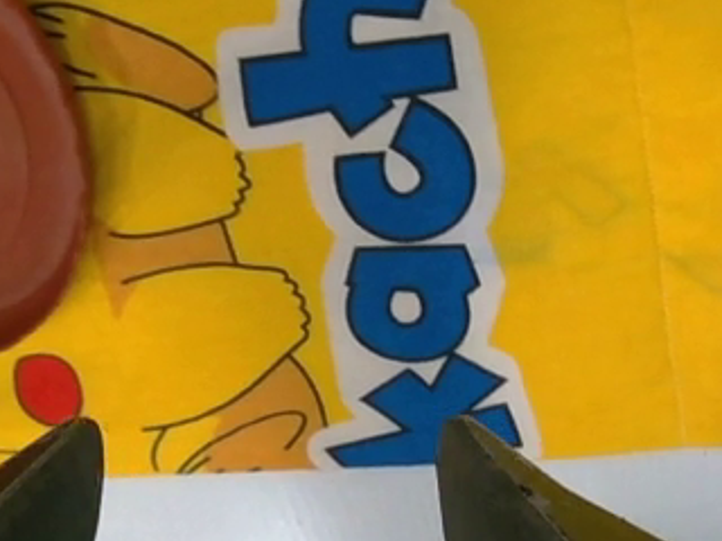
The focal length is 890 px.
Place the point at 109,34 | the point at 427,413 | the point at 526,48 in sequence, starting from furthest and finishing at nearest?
1. the point at 427,413
2. the point at 109,34
3. the point at 526,48

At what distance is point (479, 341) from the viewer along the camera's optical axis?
306mm

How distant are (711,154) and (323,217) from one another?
119 millimetres

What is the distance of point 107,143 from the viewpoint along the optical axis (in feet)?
0.995

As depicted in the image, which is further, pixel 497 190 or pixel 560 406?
pixel 560 406

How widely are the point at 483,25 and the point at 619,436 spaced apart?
14.7 cm

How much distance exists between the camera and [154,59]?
0.288 meters

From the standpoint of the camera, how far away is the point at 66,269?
318 mm

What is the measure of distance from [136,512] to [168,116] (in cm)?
18.7

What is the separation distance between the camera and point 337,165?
289 mm

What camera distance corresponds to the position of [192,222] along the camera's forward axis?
0.308 metres

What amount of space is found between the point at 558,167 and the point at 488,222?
0.028 m

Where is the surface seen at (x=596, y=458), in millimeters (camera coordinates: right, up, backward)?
(83, -67, -317)

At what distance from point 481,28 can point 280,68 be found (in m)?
0.063

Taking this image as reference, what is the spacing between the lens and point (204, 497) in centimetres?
37.0

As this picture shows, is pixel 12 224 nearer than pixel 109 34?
No

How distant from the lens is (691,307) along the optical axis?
284mm

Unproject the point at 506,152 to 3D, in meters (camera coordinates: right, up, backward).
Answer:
(0.044, 0.036, -0.275)

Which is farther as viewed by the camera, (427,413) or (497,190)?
(427,413)

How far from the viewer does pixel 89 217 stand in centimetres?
31.2

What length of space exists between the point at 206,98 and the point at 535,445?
16.7cm

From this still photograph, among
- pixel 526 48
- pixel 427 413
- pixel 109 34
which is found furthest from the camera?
pixel 427 413

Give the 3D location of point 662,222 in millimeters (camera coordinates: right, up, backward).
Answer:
(90, 14, -275)
